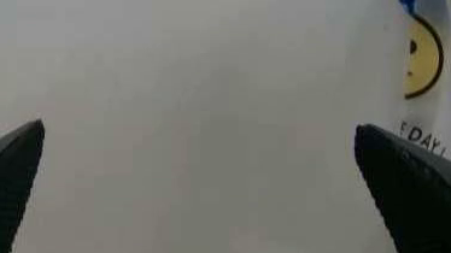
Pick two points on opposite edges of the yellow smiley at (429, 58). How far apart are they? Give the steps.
Actual size ≈ 4.2 cm
Edge pixels: (409, 56), (443, 60)
Size in pixels = √((443 − 409)² + (60 − 56)²) = 34 px
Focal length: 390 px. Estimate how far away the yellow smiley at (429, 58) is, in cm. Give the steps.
Depth = focal length × actual size ÷ size in pixels = 390 × 4.2 ÷ 34 = 48.2 cm
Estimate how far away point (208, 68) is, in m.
0.51
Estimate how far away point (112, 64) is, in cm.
51.0
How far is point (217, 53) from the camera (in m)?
0.50
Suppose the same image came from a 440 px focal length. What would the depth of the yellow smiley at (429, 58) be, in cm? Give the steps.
Depth = focal length × actual size ÷ size in pixels = 440 × 4.2 ÷ 34 = 54.4 cm
